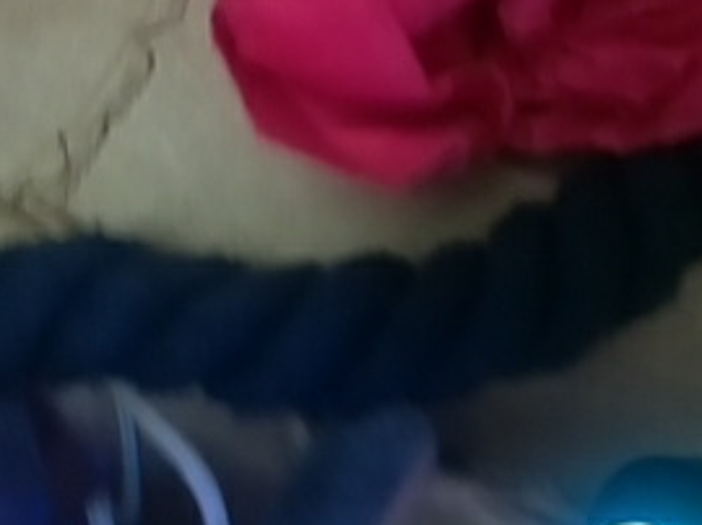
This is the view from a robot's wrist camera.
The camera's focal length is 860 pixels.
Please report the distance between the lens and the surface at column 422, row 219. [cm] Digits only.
10.9
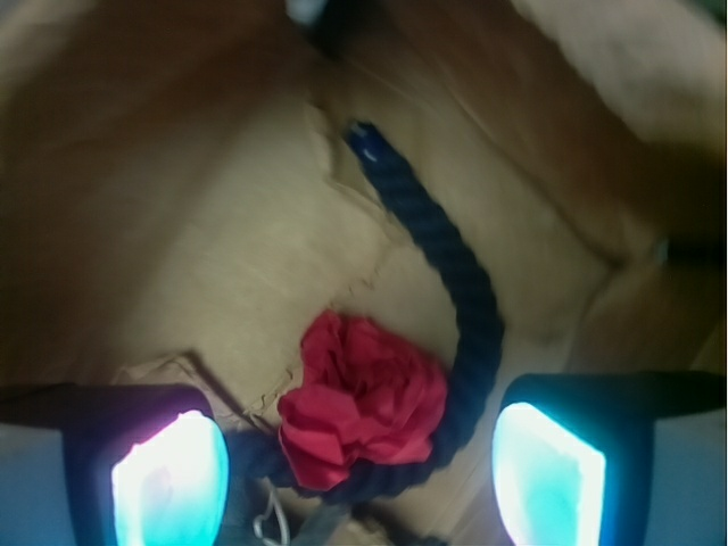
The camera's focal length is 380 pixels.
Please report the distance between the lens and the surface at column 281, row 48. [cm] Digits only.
15.0
